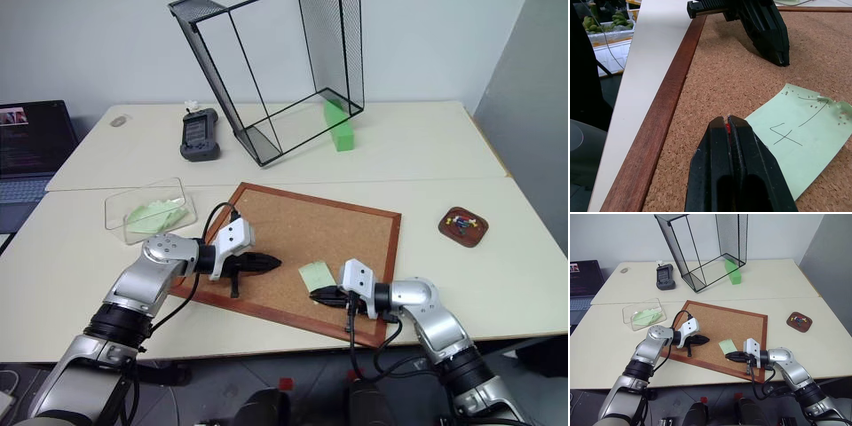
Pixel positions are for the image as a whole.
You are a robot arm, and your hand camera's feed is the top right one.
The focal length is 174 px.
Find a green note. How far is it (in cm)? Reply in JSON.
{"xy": [803, 152], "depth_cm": 9.8}
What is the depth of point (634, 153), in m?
0.099
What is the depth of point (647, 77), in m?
0.158
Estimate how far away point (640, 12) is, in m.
0.287
